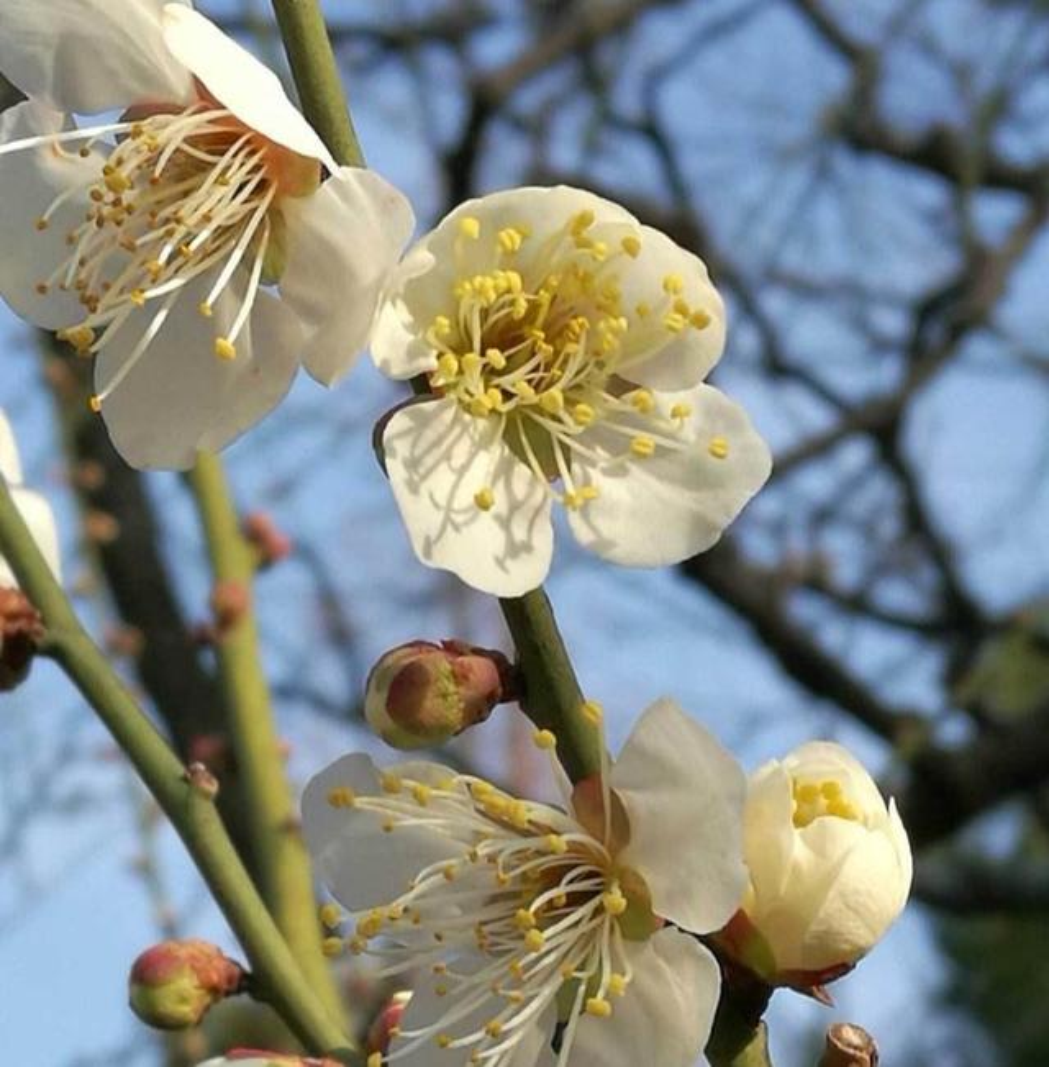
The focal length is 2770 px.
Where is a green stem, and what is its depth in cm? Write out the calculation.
Pixel: (259, 738)
Endpoints: (205, 458), (333, 1013)
Size in pixels = √((333 - 205)² + (1013 - 458)²) = 570 px
Physical size ≈ 4.6 cm
Depth = focal length × physical size / size in pixels = 2770 × 4.6 / 570 = 22.4 cm
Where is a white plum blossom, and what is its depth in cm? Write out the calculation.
Pixel: (559, 390)
Endpoints: (471, 200), (638, 564)
Size in pixels = √((638 - 471)² + (564 - 200)²) = 400 px
Physical size ≈ 2.4 cm
Depth = focal length × physical size / size in pixels = 2770 × 2.4 / 400 = 16.6 cm
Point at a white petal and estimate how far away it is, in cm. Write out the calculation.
Pixel: (682, 817)
Endpoints: (658, 700), (705, 931)
Size in pixels = √((705 - 658)² + (931 - 700)²) = 236 px
Physical size ≈ 1.3 cm
Depth = focal length × physical size / size in pixels = 2770 × 1.3 / 236 = 15.3 cm
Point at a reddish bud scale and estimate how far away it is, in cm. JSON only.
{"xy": [433, 690], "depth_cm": 15.7}
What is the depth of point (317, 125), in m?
0.157
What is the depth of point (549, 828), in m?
0.167
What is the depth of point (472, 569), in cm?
15.6
